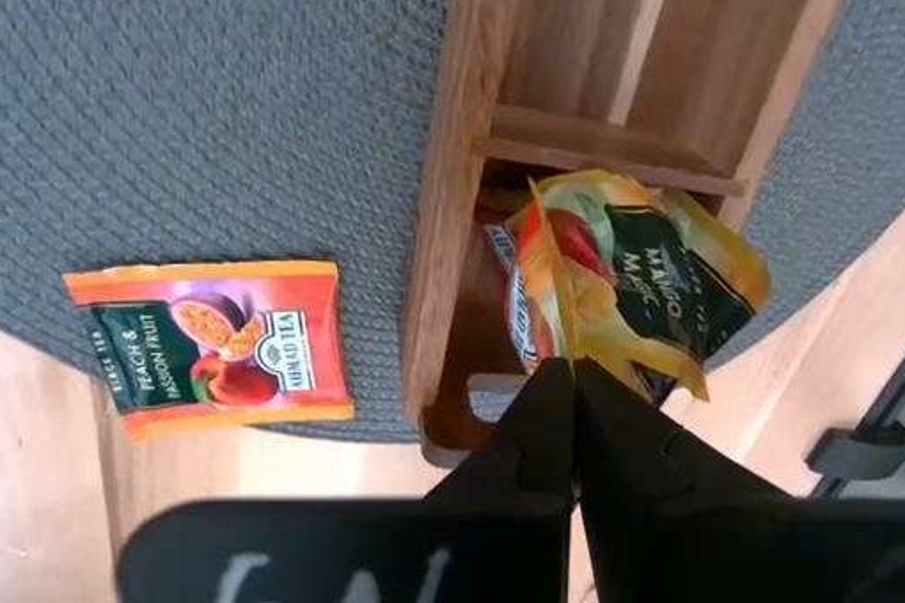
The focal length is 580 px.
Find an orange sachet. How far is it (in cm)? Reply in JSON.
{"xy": [210, 341], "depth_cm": 18.5}
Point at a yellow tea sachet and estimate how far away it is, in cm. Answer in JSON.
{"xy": [659, 293], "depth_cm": 13.2}
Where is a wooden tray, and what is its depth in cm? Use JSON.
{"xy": [453, 231], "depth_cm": 13.4}
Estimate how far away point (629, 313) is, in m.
0.130
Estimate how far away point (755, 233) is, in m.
0.213
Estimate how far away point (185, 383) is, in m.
0.191
